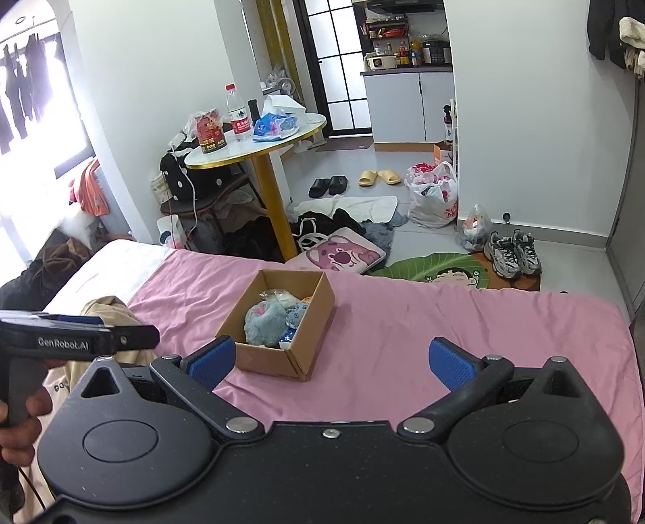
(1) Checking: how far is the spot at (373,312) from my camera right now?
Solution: approximately 0.583 metres
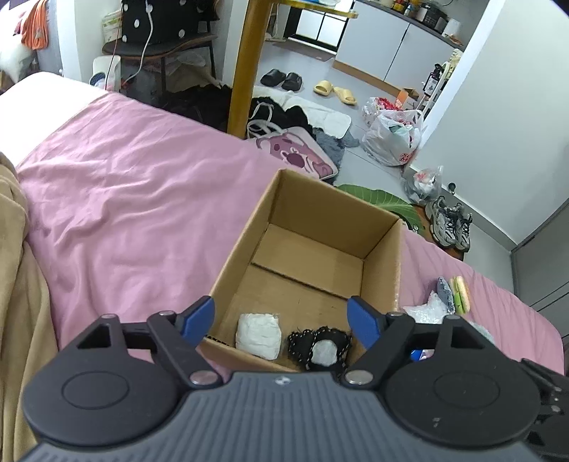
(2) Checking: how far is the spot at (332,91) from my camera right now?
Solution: approximately 1.656 metres
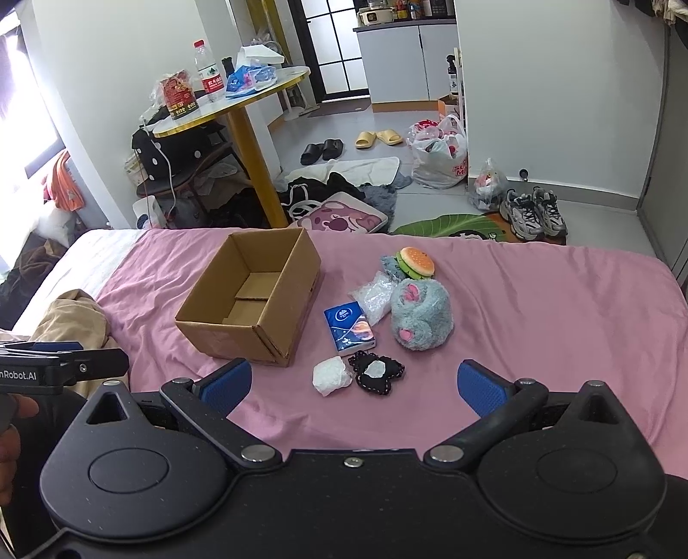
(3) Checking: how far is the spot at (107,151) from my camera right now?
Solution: approximately 1.119 metres
